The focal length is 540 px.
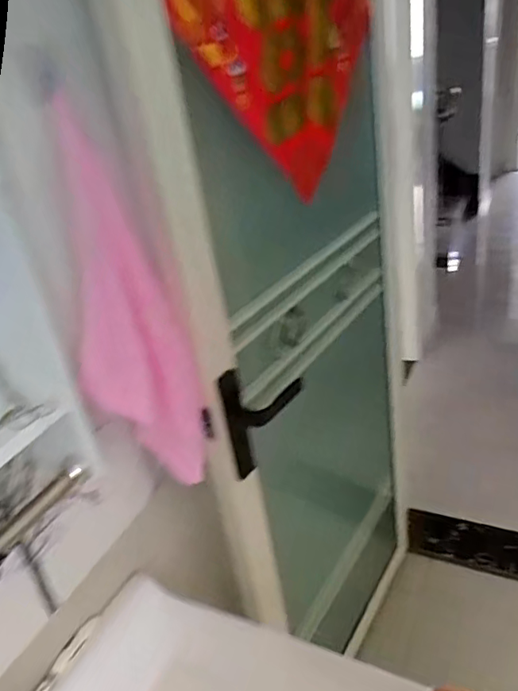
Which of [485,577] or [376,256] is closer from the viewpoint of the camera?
[376,256]

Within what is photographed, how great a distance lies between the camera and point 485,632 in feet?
5.033

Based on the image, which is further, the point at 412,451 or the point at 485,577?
the point at 412,451

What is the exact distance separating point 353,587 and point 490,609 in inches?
15.28

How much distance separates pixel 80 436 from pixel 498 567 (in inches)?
58.13

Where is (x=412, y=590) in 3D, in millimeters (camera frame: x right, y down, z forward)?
(460, 734, 1615)

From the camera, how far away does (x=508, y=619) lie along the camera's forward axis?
60.14 inches

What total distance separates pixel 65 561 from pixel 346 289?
0.688m

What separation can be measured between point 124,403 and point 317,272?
47.9 centimetres

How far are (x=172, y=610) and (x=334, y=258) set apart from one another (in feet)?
2.157

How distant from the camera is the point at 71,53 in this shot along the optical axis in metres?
0.530

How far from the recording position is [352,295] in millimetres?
1076

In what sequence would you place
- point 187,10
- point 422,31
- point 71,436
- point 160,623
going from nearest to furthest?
point 71,436 → point 187,10 → point 160,623 → point 422,31

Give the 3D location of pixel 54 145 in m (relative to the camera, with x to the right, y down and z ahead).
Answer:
(-0.207, -0.202, 0.546)

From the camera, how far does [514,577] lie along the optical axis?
1.552 metres

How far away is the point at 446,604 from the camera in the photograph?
5.203 feet

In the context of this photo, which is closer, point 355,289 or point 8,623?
point 8,623

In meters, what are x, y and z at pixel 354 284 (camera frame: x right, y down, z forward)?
(0.194, -0.123, 1.091)

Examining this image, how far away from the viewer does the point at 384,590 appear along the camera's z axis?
162.1 centimetres

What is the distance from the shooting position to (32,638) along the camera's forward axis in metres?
0.618

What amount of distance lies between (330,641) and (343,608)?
97mm

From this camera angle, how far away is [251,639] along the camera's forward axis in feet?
2.224

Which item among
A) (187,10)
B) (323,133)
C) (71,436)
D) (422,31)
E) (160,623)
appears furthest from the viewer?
(422,31)
